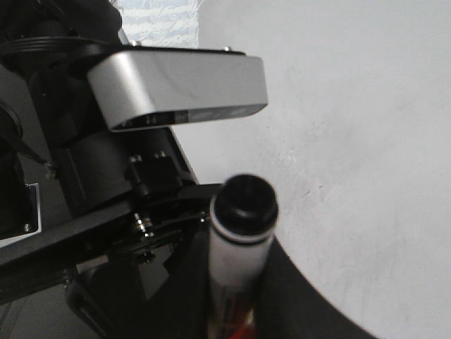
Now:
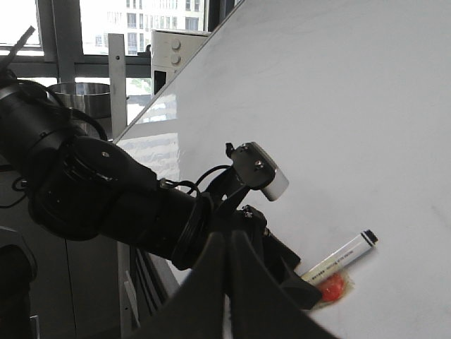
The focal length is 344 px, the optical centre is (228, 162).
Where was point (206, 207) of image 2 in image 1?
moved
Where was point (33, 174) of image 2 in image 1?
moved
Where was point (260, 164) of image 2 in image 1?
moved
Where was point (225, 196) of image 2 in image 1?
moved
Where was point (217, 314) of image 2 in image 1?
on the gripper
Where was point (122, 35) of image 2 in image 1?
out of view
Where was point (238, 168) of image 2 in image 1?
moved
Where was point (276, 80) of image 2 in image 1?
out of view
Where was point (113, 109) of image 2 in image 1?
out of view
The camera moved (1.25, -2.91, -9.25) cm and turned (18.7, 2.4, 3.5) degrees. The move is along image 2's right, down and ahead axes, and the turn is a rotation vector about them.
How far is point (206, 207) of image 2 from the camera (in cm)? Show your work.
Match in image 1: it moved, so can't triangulate
Depth: about 29.4 cm
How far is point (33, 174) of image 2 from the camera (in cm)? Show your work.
Match in image 1: it moved, so can't triangulate
Depth: about 24.4 cm
